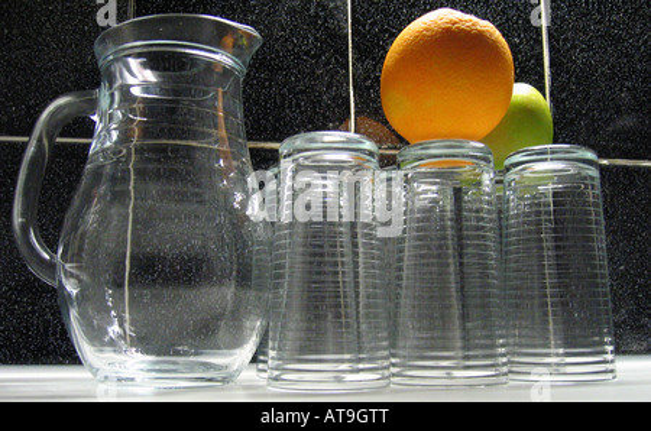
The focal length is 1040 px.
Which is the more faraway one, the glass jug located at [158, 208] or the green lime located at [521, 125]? That would be the green lime.
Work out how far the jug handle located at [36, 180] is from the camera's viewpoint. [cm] Its depth is about 58.3 cm.
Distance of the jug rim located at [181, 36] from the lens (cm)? 55.1 cm, roughly.
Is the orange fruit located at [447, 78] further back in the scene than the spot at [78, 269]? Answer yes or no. Yes
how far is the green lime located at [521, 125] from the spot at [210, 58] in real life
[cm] I get 22.5 cm.
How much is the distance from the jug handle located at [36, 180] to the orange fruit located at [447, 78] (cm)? Straight line: 24.5 cm.
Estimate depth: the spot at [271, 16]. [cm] Looks like 78.9 cm.
